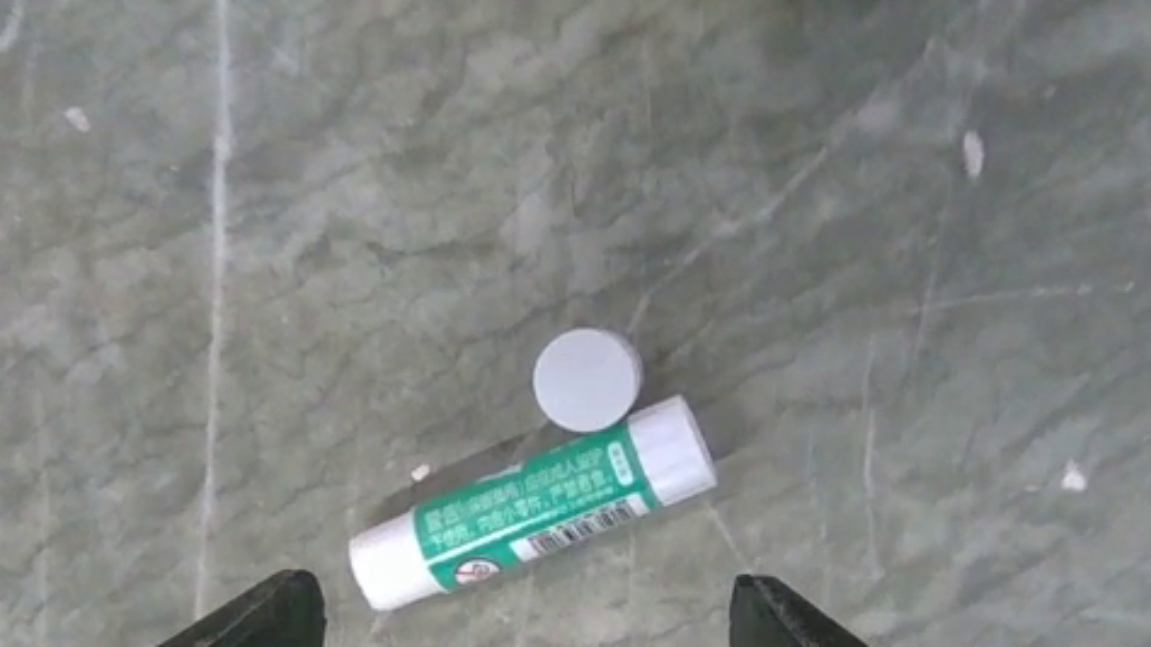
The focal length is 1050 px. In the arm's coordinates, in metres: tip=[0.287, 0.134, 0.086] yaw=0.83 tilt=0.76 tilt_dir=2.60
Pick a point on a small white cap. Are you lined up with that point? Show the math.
Small white cap: at (587, 371)
Spot straight below the gripper: (593, 523)
Gap right in the picture ≈ 0.000 m
Gap up in the picture ≈ 0.030 m
Picture right, in the arm's axes = (cos(yaw), sin(yaw)) = (cos(0.83), sin(0.83)) = (0.675, 0.738)
Picture up, in the arm's axes = (-sin(yaw), cos(yaw)) = (-0.738, 0.675)
Move = gap right · picture right + gap up · picture up = 0.000 · (0.675, 0.738) + 0.030 · (-0.738, 0.675) = (-0.022, 0.020) m
New position = tip + move = (0.287, 0.134) + (-0.022, 0.020) = (0.265, 0.154) m
Distance to move = √((-0.022)² + 0.020²) = 0.030 m
Lined up (within 0.02 m)? 0.030 ≥ 0.02, so no
